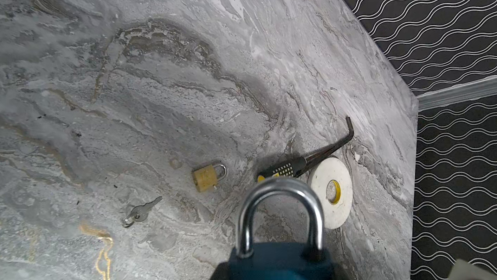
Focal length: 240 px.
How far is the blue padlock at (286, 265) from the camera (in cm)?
8.4
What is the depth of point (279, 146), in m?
0.37
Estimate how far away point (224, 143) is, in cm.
31.4
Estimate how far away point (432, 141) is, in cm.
75.3
